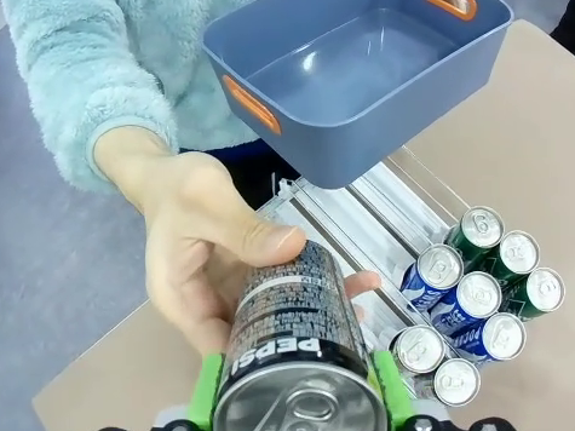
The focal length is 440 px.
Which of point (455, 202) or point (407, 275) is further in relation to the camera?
point (455, 202)

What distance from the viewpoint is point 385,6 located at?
0.502 m

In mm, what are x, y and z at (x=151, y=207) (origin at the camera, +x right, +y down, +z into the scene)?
(-76, -5, 237)

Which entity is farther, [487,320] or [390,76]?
[390,76]

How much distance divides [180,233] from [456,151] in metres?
0.567

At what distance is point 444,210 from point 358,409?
0.565 meters

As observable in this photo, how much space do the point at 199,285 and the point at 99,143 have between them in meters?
0.142

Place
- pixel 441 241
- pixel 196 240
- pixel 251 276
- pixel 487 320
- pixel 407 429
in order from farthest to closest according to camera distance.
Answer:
pixel 441 241
pixel 487 320
pixel 196 240
pixel 251 276
pixel 407 429

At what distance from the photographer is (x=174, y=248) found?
0.218 meters

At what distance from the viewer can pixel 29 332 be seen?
1.497m

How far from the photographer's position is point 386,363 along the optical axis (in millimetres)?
132

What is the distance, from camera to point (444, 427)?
0.099 meters

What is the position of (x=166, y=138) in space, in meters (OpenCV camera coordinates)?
(-0.090, -0.058, 0.314)

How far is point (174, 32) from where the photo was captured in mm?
472

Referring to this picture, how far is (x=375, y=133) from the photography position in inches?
13.77

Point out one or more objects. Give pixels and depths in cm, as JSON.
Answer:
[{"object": "black Pepsi can", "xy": [292, 357], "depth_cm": 10.8}]

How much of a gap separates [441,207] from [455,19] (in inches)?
11.31

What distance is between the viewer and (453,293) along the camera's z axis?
0.451 meters
